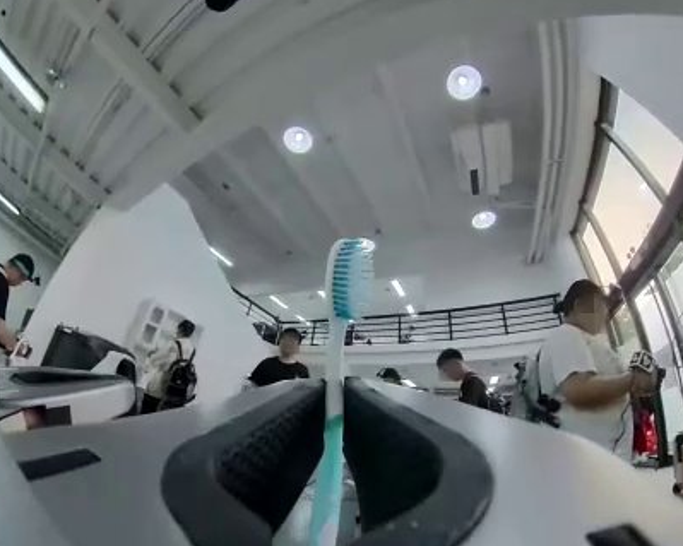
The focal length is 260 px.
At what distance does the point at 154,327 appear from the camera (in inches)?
116.97

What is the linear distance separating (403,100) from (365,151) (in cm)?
144.2

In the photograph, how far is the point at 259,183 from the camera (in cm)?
643.8

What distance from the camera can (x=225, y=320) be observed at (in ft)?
14.153

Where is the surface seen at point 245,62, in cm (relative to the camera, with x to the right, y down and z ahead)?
(-59.1, -128.9, 123.9)

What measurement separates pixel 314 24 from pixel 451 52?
3.620 metres

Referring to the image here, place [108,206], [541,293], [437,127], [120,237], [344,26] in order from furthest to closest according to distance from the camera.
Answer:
[541,293] > [437,127] > [120,237] > [108,206] > [344,26]

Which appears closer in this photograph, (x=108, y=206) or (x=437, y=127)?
(x=108, y=206)

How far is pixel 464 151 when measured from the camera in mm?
4101

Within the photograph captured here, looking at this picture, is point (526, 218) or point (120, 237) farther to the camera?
point (526, 218)

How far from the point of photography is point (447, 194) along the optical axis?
5.791m

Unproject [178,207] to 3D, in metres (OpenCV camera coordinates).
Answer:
(-2.565, -0.995, 3.574)

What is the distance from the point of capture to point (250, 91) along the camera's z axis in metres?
1.266

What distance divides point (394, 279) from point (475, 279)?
7.014ft

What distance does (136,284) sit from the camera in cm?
285.9

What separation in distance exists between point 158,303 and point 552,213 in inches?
278.18

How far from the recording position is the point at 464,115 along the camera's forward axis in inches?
160.35

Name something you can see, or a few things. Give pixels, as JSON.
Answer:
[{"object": "teal toothbrush", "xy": [339, 324]}]
